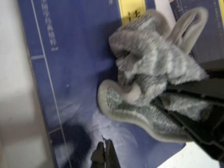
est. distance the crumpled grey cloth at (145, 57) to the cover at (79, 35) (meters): 0.055
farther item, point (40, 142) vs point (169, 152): point (169, 152)
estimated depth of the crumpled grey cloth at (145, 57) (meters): 0.096
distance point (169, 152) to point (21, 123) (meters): 0.153
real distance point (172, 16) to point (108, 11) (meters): 0.123
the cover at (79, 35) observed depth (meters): 0.105
